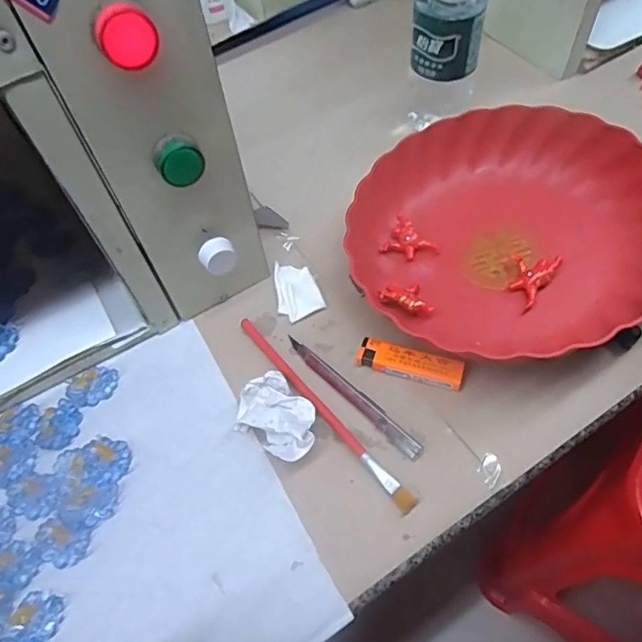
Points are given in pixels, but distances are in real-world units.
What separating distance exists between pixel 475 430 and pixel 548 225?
7.71 inches

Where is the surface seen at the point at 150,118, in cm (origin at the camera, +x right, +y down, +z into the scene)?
(-9.5, -11.1, 31.0)

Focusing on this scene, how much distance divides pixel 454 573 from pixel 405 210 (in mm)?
706

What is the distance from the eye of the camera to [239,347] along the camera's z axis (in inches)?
16.74

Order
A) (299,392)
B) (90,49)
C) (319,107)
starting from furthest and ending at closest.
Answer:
1. (319,107)
2. (299,392)
3. (90,49)

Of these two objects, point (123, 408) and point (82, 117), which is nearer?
point (82, 117)

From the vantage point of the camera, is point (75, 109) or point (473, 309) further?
point (473, 309)

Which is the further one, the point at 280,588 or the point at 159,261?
the point at 159,261

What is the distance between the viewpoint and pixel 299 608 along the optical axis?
0.313 m

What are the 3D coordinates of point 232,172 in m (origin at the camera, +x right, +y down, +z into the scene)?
(-0.059, -0.098, 0.368)

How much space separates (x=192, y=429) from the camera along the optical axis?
38.5 centimetres

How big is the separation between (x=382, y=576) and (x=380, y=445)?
8.7cm

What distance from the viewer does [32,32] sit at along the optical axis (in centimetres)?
25.4

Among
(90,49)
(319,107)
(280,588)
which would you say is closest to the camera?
(90,49)

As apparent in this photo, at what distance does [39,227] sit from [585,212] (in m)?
0.471

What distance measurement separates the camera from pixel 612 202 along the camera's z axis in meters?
0.426

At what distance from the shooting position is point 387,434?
0.373 metres

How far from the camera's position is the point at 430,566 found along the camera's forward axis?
0.899 meters

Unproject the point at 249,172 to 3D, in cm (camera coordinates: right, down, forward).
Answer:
(-6.8, -14.1, 52.8)

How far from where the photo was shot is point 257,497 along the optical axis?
35.2cm

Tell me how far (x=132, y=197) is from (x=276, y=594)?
0.863 ft

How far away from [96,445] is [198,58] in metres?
0.263

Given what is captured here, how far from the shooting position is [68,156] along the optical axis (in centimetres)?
30.4
